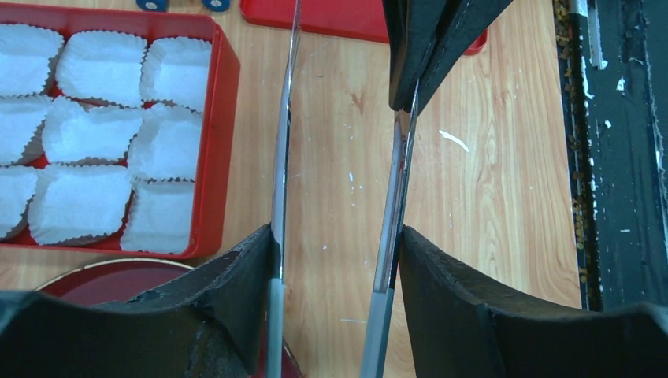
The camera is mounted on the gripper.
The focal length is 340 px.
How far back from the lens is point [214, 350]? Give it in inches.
~2.9 inches
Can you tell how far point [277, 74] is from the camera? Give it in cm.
~33.9 centimeters
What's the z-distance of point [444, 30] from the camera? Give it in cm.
~12.8 centimeters
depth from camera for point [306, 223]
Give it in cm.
~32.1 centimeters
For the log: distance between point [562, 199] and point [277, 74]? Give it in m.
~0.303 meters
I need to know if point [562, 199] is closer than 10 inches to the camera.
no
